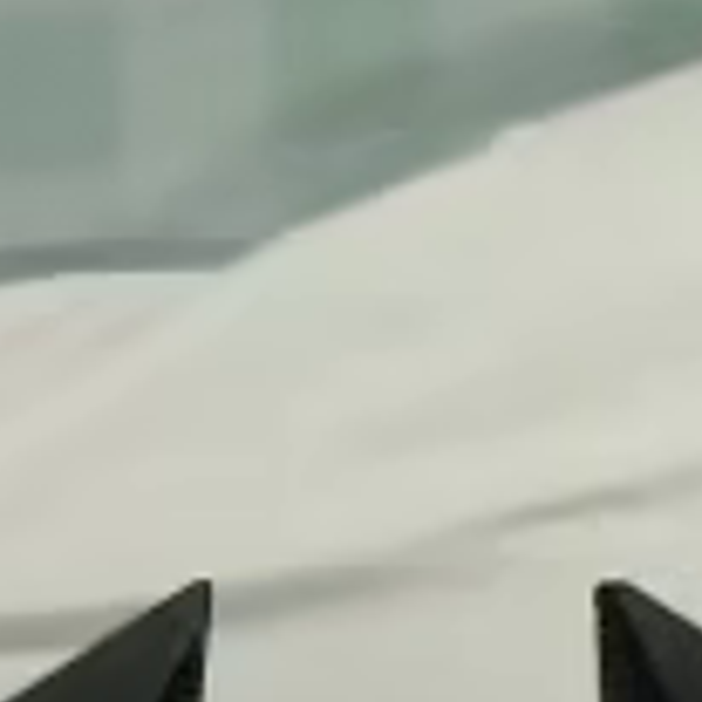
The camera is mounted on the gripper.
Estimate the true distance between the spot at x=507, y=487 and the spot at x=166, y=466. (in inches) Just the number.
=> 3.5
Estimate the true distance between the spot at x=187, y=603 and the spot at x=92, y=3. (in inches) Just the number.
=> 9.1
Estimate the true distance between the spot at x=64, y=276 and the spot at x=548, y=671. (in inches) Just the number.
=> 6.1
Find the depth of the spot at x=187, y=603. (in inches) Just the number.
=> 7.4
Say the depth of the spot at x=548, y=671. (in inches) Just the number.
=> 14.1
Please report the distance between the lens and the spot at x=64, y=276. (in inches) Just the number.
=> 15.5
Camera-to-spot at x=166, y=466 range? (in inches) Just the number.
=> 15.4
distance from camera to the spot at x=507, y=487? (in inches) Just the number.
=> 14.0
